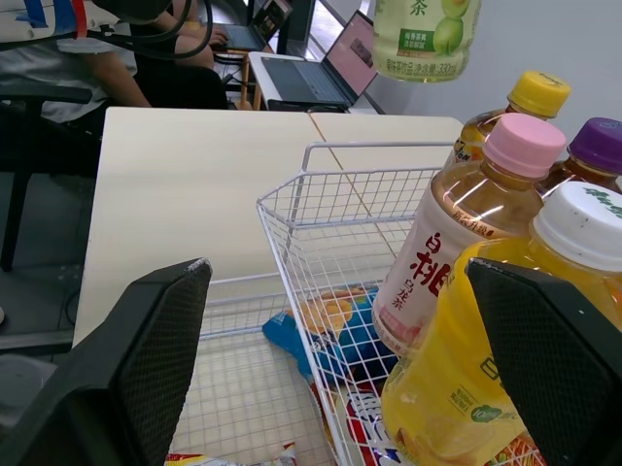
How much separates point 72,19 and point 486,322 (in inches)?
13.49

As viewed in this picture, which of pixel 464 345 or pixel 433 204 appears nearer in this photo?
pixel 464 345

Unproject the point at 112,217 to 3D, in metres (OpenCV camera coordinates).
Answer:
(-0.277, -0.018, 0.522)

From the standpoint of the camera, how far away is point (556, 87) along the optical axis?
244mm

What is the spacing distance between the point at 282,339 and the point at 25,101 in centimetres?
95.7

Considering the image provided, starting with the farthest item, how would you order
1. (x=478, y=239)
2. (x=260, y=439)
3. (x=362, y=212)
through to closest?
(x=362, y=212)
(x=260, y=439)
(x=478, y=239)

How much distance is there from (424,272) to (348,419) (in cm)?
17.6

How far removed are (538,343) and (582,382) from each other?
12mm

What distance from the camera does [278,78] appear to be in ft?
4.327

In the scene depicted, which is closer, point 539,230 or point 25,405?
point 539,230

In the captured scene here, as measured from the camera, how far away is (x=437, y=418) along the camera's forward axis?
16.5 centimetres

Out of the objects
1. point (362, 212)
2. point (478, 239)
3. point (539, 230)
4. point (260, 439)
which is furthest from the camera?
point (362, 212)

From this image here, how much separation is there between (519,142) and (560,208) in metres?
0.056

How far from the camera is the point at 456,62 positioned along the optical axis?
0.234 meters

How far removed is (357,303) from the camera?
0.371 meters

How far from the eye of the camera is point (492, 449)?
170 mm

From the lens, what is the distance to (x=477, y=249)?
0.150m

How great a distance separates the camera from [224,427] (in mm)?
360

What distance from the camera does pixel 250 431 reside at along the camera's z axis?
1.189 ft

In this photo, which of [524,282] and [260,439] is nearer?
[524,282]

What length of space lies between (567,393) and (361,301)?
0.310m

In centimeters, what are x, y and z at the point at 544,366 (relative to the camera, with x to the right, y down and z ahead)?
(4.3, 2.5, 7.1)

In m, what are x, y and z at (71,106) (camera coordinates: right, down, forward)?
(-0.690, -0.355, 1.079)
